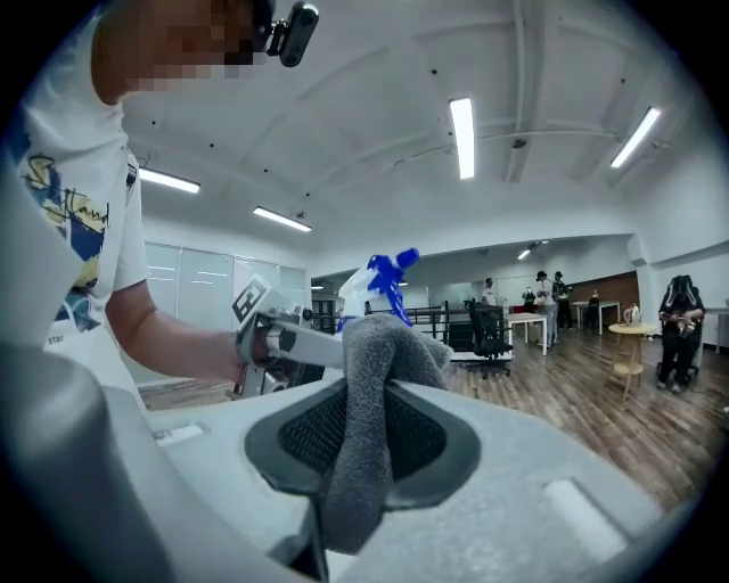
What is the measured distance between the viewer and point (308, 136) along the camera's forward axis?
6.540 ft

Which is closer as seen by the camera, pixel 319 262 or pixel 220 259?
pixel 220 259

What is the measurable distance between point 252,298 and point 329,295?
6125 mm

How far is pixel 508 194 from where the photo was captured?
2424 millimetres

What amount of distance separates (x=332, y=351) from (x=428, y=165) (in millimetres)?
3550

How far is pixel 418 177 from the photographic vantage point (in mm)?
2876

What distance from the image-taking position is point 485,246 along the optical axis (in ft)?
8.873

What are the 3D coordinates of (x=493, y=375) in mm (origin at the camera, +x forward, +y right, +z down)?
(2076, 1849, 1218)

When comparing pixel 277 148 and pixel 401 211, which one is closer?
pixel 277 148

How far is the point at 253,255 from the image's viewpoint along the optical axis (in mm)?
3390

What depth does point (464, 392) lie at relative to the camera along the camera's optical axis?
1825 mm

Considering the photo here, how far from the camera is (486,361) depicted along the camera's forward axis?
254.0 cm

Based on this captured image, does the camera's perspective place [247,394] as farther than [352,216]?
No

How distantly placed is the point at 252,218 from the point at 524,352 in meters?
6.442

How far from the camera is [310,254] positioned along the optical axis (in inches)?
184.18

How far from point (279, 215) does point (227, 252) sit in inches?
59.15

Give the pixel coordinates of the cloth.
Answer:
(370, 411)

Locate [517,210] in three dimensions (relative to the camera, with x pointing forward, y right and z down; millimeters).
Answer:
(2378, 2715, -1508)
